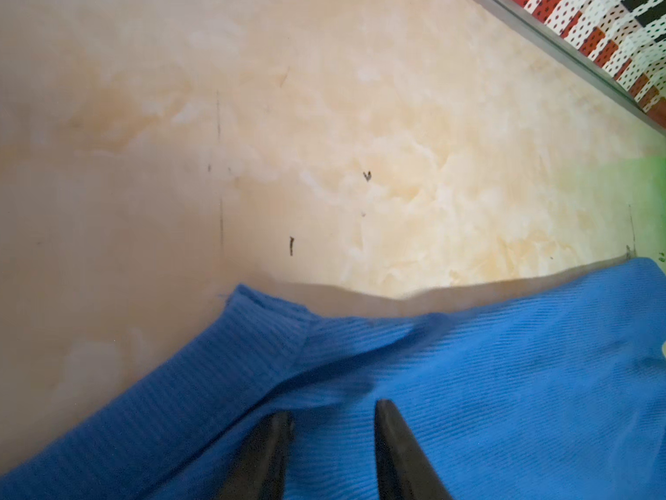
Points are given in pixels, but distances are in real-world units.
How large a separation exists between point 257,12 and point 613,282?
283 millimetres

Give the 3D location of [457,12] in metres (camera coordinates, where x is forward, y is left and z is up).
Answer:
(0.191, -0.080, 0.143)

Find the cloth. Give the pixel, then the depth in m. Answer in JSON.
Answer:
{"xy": [518, 377], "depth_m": 0.158}

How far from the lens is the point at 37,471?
7.1 centimetres

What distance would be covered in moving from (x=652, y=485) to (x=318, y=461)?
263 mm

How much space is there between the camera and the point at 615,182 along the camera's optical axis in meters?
0.27

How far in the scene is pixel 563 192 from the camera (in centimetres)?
22.0

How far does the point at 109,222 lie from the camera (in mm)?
88

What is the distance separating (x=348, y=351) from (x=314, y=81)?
0.355ft

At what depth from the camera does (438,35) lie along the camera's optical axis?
178 millimetres

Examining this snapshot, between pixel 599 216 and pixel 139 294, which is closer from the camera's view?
pixel 139 294

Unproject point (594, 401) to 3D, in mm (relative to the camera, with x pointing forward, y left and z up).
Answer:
(190, -167, -91)

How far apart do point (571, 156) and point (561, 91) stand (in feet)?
0.17

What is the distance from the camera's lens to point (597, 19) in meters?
0.29

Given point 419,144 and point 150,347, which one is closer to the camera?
point 150,347

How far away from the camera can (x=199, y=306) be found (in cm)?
9.6

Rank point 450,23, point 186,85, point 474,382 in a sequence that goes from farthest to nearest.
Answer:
point 450,23 > point 474,382 > point 186,85

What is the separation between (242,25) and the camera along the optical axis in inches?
4.65
